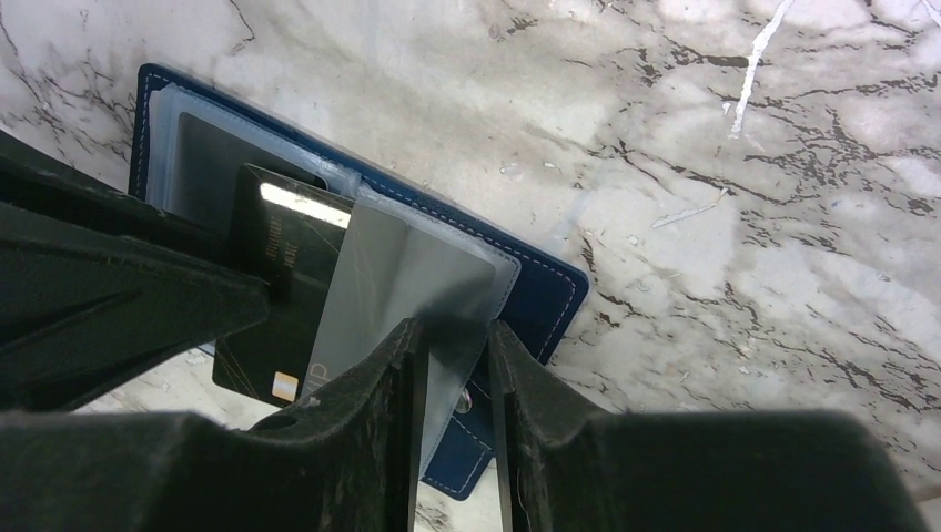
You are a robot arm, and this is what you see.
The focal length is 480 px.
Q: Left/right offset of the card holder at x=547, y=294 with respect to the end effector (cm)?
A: right by 2.7cm
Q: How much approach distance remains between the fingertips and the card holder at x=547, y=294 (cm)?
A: roughly 0.5cm
